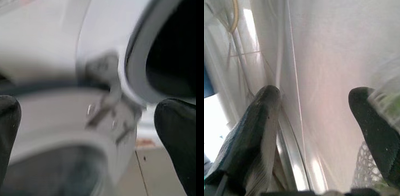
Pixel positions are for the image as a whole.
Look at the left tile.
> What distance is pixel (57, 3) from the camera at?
About 0.185m from the camera.
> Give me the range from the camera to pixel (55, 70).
About 0.263m from the camera.
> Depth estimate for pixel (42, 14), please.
Depth: 0.190m.
